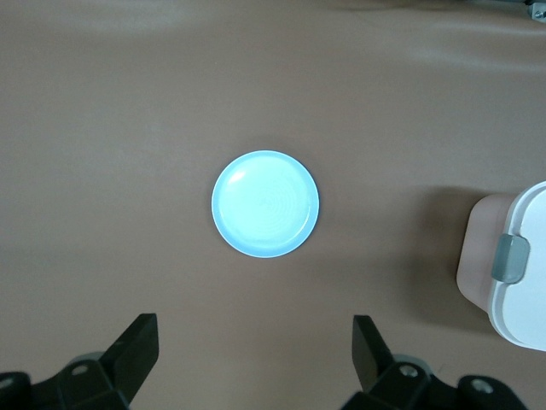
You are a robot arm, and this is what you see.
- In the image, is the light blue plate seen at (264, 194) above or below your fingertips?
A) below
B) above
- B)
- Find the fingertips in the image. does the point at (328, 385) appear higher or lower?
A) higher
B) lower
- B)
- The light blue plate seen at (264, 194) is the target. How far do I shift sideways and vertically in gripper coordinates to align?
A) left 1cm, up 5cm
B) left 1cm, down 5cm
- A)
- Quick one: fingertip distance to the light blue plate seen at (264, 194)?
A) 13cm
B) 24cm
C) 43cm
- C)
